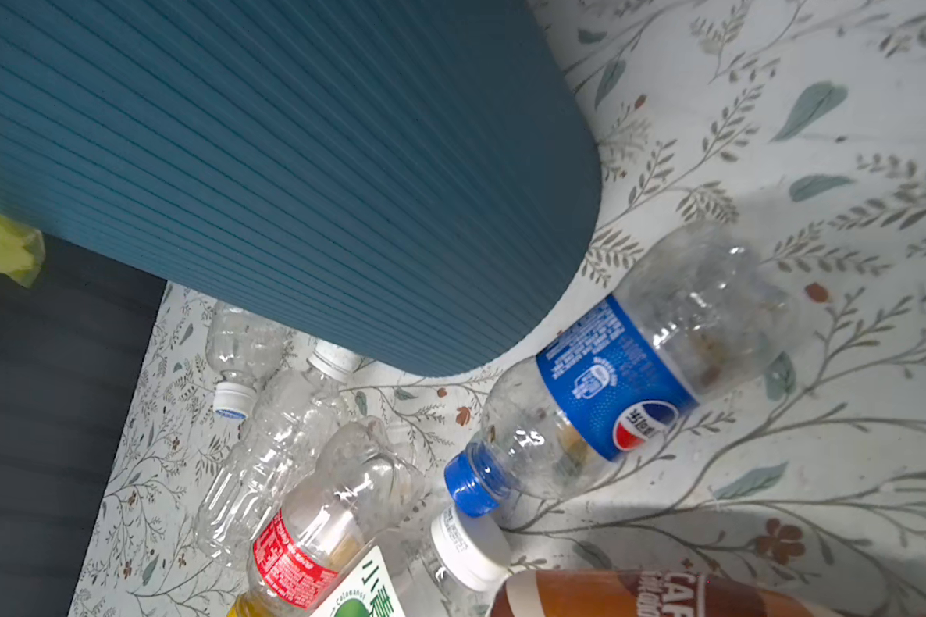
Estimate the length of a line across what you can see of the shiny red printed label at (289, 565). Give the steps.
Actual size ≈ 4.7 cm
Edges: (260, 534), (318, 596)
Size in the image = √((318 - 260)² + (596 - 534)²) = 85 px
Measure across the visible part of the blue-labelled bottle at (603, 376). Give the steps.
Actual size ≈ 5.4 cm
Edges: (565, 331), (655, 438)
Size in the image = √((655 - 565)² + (438 - 331)²) = 140 px
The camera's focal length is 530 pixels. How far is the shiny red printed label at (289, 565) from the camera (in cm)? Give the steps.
Distance from the camera = focal length · actual size / size in the image = 530 · 4.7 / 85 = 29.3 cm
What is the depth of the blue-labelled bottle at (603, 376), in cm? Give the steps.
Distance from the camera = focal length · actual size / size in the image = 530 · 5.4 / 140 = 20.4 cm
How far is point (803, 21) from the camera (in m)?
0.255
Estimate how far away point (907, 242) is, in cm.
20.2
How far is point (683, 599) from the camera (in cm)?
17.2
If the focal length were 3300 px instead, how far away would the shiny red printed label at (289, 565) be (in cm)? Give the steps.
Distance from the camera = focal length · actual size / size in the image = 3300 · 4.7 / 85 = 182.5 cm
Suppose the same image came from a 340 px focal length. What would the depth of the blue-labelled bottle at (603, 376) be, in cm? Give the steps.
Distance from the camera = focal length · actual size / size in the image = 340 · 5.4 / 140 = 13.1 cm
